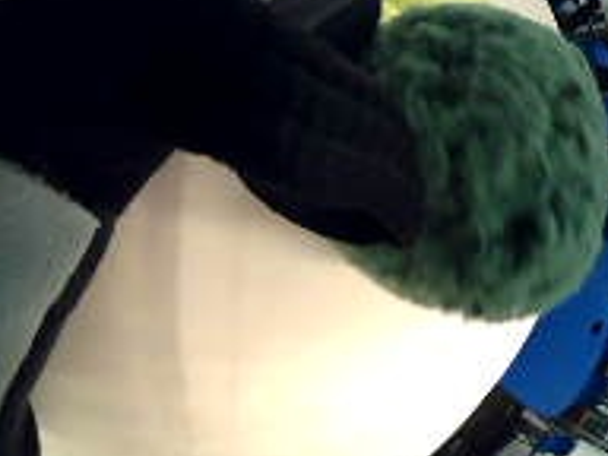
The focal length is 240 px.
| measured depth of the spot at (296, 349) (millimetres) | 94 |
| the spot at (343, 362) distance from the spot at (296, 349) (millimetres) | 27 |
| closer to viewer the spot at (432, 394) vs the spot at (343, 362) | spot at (343, 362) |
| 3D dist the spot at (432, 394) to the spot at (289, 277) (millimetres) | 145 |
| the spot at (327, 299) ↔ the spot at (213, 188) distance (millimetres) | 63 |
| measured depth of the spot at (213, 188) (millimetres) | 80 |
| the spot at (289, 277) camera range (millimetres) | 91 |
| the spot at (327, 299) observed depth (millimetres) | 97 |
